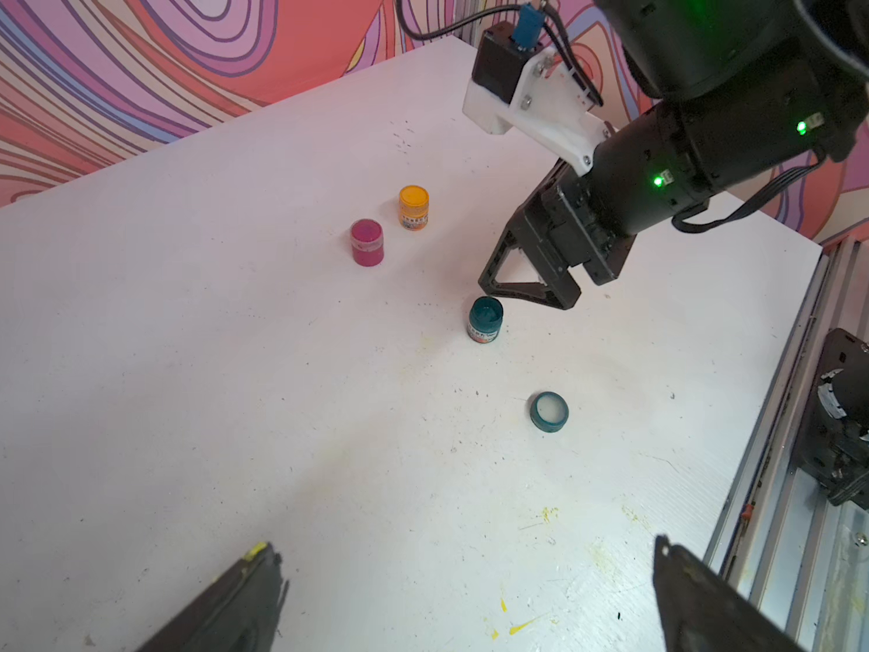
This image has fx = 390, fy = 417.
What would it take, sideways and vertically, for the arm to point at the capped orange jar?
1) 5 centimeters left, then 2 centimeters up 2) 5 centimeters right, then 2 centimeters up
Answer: 1
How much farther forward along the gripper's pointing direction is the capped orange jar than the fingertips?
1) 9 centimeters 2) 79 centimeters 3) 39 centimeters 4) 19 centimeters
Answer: 3
